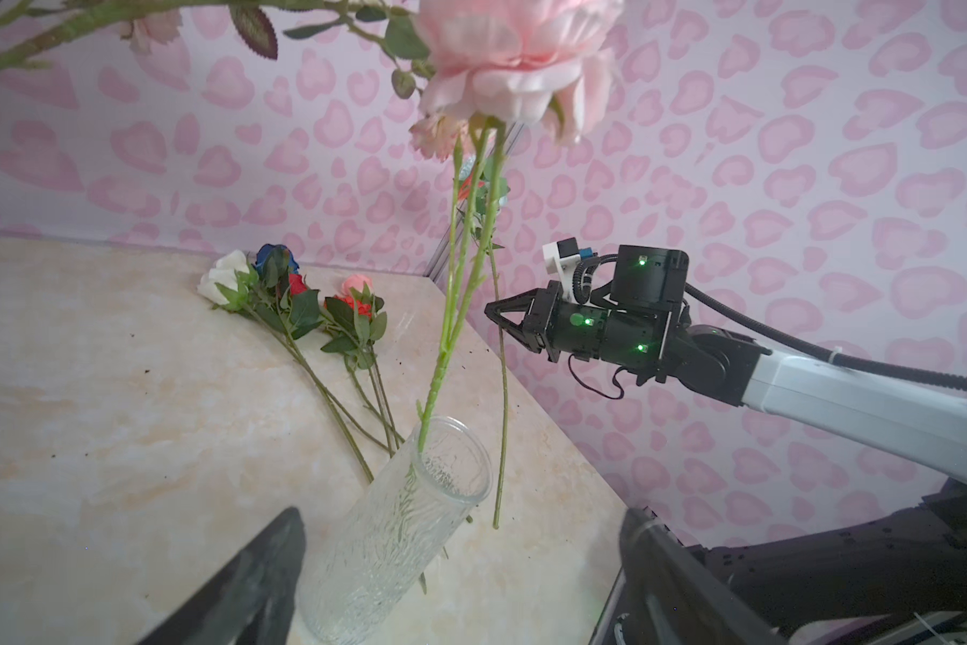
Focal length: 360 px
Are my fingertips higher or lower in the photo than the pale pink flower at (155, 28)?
Lower.

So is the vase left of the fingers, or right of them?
left

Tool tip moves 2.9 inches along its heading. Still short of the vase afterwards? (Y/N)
Y.

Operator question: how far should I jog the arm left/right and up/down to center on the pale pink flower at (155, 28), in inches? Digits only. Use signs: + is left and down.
+7.1, -5.5

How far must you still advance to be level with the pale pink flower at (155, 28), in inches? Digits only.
8.3

